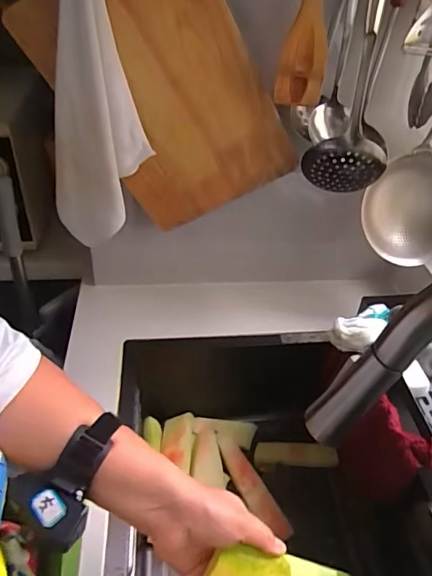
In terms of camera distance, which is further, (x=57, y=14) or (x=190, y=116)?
(x=190, y=116)

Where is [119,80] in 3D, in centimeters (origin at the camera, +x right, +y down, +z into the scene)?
(-11.6, -24.9, 52.4)

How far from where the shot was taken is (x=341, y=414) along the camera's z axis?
32.7 cm

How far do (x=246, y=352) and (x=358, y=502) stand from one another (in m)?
0.307

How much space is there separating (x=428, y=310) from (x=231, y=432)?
58.7 cm

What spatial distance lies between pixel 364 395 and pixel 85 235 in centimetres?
48.8

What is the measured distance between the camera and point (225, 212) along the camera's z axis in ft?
3.048

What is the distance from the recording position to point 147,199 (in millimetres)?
680

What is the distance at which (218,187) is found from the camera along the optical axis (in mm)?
652

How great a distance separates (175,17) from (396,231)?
441 mm

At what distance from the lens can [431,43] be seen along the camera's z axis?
51.5cm

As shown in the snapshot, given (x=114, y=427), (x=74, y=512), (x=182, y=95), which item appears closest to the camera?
(x=74, y=512)

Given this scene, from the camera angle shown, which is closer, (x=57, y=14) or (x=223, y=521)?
(x=223, y=521)

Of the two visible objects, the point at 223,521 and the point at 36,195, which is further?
the point at 36,195

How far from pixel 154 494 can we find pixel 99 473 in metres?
0.052

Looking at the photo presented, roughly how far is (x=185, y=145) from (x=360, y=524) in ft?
2.070

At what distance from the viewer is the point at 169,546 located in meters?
0.404

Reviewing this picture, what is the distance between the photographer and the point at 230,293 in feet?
2.664

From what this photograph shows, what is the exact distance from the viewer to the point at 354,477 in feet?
2.462

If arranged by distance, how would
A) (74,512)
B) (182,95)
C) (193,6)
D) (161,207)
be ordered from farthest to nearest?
1. (161,207)
2. (182,95)
3. (193,6)
4. (74,512)

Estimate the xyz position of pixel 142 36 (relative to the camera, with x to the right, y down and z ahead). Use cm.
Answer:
(-9.0, -30.8, 52.8)

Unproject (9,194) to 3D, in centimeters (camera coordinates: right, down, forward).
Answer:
(-30.1, -13.7, 65.8)

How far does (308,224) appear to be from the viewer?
89.9cm
